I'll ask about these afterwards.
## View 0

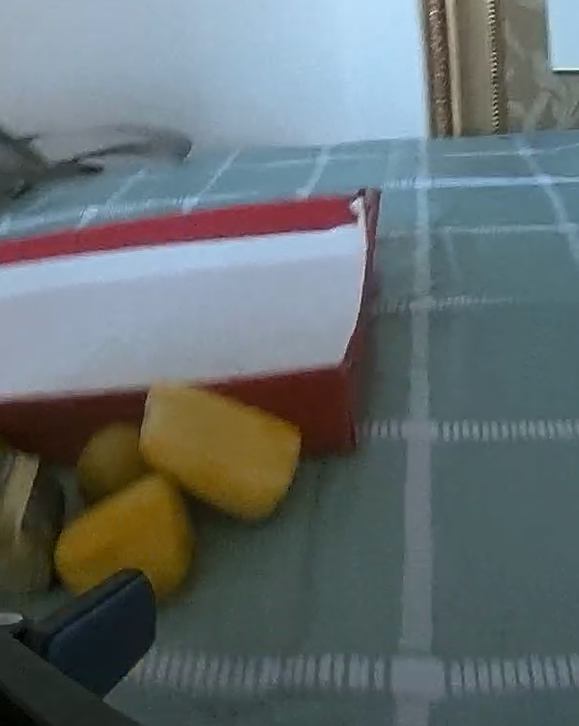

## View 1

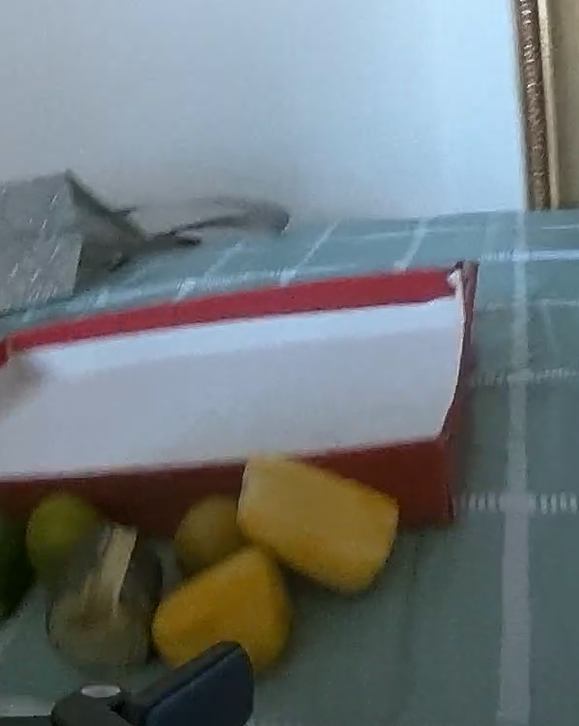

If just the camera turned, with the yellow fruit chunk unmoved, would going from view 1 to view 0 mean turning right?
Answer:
yes
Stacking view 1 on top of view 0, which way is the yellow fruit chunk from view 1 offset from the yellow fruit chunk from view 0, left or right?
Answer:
right
